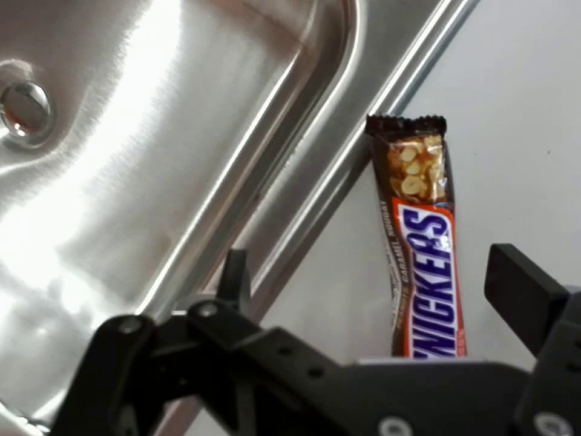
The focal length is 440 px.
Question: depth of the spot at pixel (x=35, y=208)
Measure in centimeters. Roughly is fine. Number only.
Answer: 36

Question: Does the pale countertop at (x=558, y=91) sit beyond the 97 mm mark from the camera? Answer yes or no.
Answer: Yes

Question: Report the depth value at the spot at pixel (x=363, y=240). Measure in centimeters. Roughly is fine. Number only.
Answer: 22

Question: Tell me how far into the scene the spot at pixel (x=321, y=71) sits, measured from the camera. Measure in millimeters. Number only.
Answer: 272

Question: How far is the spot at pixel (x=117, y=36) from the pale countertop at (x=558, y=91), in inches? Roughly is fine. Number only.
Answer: 11

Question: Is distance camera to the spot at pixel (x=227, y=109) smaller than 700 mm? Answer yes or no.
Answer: Yes

